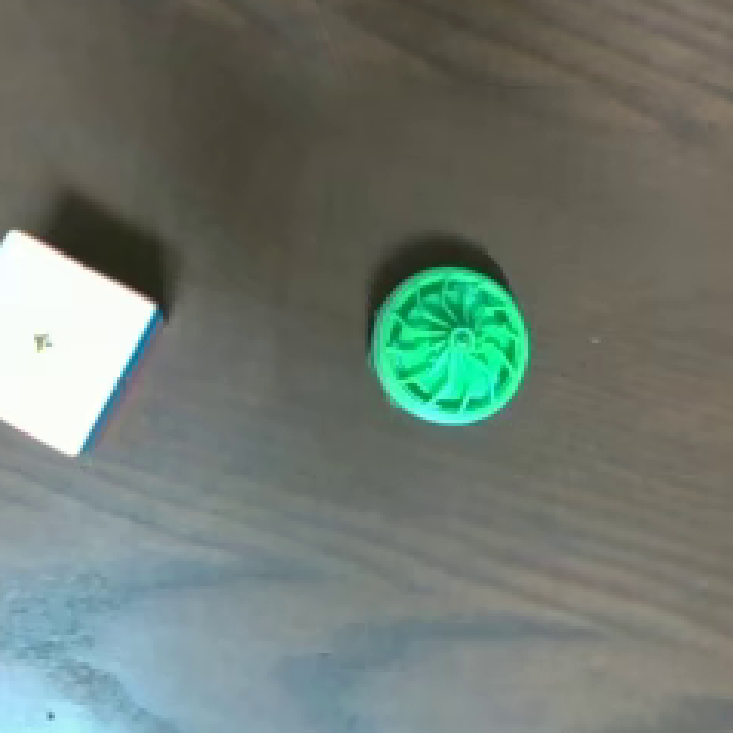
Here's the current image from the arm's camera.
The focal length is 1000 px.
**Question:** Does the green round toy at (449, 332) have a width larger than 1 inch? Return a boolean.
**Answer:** True

